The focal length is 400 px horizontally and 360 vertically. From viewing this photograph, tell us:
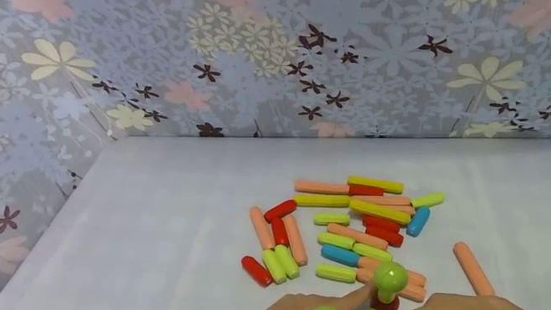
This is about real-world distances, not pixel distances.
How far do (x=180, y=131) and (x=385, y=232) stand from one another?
44.5cm

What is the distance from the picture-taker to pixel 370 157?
0.69m

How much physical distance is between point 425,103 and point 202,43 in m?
0.35

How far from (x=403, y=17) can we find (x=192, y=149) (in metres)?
0.46

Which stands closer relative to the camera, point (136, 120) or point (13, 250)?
point (13, 250)

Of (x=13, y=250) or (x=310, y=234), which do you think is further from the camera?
(x=13, y=250)

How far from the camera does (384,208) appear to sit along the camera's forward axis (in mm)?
557

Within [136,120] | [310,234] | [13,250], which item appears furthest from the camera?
[136,120]

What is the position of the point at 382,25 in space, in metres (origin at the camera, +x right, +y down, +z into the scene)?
(0.130, -0.173, 0.481)

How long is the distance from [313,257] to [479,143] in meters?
0.38

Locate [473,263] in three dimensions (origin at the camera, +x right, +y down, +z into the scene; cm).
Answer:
(25.0, 15.2, 49.0)

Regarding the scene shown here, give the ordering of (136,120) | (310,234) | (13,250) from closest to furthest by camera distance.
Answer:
(310,234)
(13,250)
(136,120)

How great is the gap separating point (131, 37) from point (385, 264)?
19.05 inches

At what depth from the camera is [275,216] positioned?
1.953 feet

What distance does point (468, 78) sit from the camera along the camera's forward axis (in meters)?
0.53

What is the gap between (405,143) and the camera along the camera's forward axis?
0.70 m

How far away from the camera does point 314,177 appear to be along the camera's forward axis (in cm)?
65.5

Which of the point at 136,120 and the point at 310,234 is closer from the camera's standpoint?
the point at 310,234

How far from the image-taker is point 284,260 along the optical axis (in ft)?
1.75

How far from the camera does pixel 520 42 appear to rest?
47.2 centimetres

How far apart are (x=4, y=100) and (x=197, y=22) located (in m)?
0.28

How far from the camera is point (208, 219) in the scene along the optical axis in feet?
2.01

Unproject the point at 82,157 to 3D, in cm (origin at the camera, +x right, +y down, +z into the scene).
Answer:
(-34.9, 0.6, 76.0)
